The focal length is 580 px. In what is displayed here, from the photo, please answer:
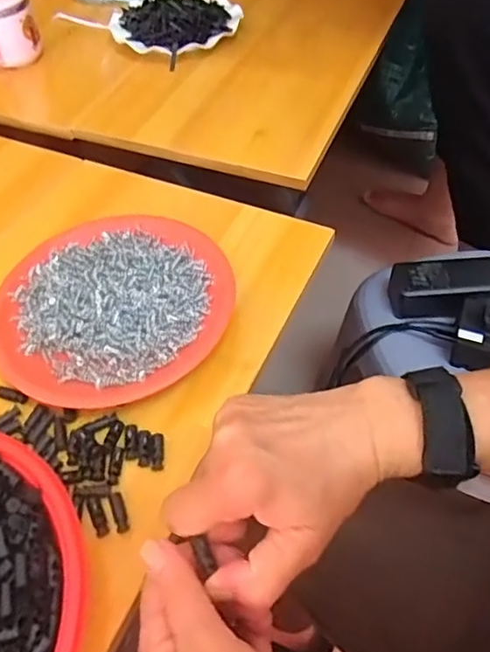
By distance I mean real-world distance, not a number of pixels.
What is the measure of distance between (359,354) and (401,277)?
0.110m

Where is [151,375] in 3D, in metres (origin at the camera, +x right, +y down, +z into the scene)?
(-0.070, 0.036, 0.443)

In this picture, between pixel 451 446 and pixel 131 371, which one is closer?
pixel 451 446

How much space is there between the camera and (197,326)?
1.532 ft

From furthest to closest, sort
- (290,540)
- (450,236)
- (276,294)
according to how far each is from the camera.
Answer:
(450,236), (276,294), (290,540)

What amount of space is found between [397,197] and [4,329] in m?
0.960

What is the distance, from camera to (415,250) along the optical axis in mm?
1234

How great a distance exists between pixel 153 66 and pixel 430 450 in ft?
2.123

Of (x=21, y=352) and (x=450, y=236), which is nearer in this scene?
(x=21, y=352)

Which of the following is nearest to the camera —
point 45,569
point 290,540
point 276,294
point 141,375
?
point 290,540

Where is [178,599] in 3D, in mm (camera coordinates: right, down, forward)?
(-30, 124, 280)

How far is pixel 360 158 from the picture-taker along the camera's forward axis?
1.361 meters

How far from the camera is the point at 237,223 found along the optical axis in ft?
1.808

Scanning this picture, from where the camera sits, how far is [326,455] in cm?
29.9

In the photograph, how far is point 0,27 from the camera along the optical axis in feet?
2.346

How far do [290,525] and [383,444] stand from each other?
2.51 inches

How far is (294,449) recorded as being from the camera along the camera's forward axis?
0.298m

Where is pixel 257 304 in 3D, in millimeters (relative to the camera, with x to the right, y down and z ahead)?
(11, -19, 498)

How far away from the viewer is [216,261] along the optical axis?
49.2cm

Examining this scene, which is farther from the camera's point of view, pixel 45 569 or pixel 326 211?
pixel 326 211

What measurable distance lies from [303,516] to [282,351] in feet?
2.806

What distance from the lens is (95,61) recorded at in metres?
0.842

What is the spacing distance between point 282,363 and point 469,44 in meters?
0.659
